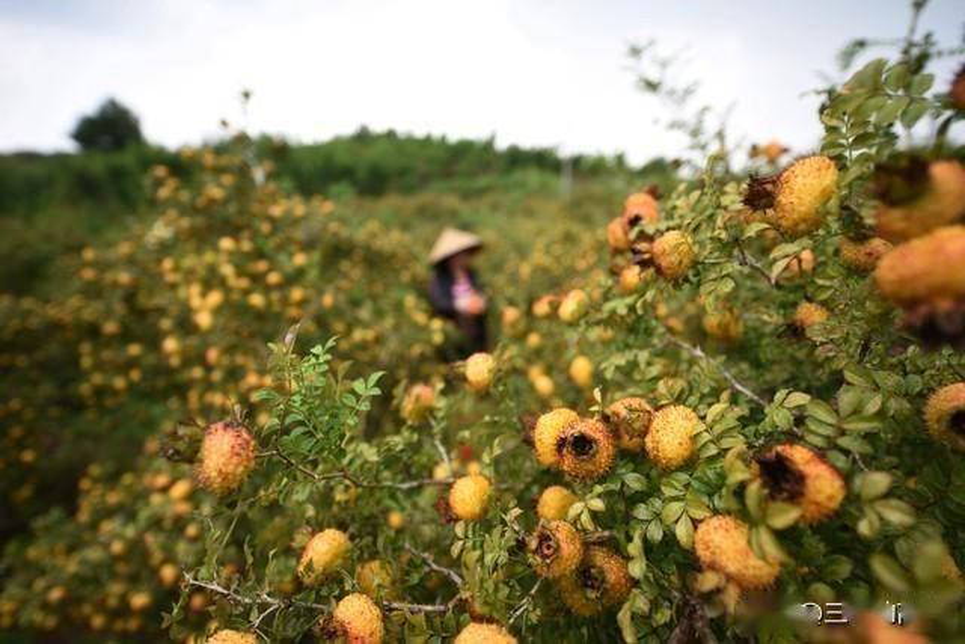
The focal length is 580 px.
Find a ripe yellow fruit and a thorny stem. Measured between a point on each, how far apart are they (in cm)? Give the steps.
Ripe yellow fruit: pixel (802, 481), depth ~ 24.3 cm
Thorny stem: pixel (314, 607), depth ~ 32.3 cm
Offset across the image ~ 24.6 cm
Depth offset = 32.3 - 24.3 = 8.0 cm
Straight-line distance = sqrt(offset across the image**2 + depth offset**2) = sqrt(24.6**2 + 8.0**2) = 25.9 cm
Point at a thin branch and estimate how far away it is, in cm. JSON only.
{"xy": [358, 480], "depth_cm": 39.2}
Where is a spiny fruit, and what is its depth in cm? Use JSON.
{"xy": [732, 552], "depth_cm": 25.0}
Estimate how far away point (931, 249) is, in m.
0.211
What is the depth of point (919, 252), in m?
0.214
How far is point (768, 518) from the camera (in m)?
0.235
